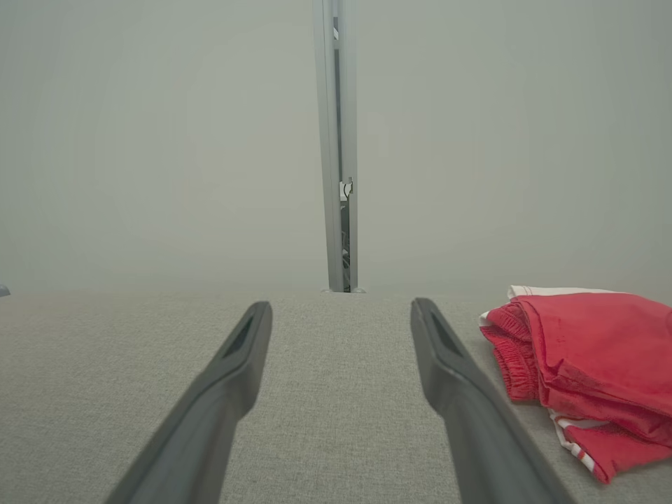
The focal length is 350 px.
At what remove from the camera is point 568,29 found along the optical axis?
0.614 m

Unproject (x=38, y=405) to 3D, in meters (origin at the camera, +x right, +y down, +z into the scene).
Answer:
(-0.268, 0.137, 0.292)

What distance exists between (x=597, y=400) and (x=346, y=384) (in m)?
0.192

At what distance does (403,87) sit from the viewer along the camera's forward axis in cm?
68.6

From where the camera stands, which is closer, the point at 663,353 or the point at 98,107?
the point at 663,353

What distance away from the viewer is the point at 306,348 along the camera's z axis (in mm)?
362

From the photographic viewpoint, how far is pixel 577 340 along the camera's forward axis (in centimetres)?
26.8

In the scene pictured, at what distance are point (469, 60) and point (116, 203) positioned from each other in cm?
81.8

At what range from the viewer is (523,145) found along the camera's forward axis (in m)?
0.678

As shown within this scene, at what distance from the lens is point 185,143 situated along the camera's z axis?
767 mm

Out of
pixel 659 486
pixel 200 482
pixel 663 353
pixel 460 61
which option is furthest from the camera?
pixel 460 61

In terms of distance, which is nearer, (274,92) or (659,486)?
(659,486)

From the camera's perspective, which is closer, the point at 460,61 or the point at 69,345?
the point at 69,345

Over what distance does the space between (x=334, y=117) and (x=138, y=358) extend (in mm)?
570

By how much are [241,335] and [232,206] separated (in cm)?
74.6

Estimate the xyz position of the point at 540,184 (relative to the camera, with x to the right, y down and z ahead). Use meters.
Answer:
(0.405, -0.134, 0.693)

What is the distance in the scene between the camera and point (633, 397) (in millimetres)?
223

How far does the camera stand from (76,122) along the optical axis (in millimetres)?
775

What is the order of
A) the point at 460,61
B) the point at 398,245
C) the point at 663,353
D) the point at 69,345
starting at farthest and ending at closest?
the point at 398,245
the point at 460,61
the point at 69,345
the point at 663,353

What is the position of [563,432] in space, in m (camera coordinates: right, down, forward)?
(0.169, 0.134, 0.243)

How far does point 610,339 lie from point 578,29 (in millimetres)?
606

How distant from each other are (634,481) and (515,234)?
582 mm

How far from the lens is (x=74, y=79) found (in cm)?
74.7
